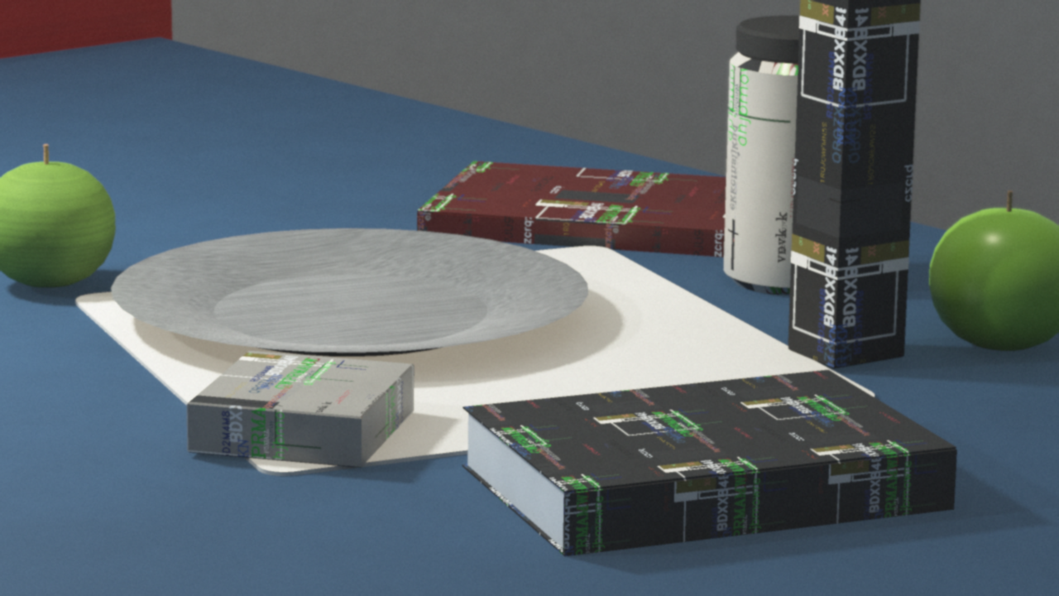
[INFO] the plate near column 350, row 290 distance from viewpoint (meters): 1.61
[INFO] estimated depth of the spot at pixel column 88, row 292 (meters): 1.62
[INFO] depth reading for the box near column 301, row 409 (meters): 1.34
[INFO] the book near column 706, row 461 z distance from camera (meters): 1.27
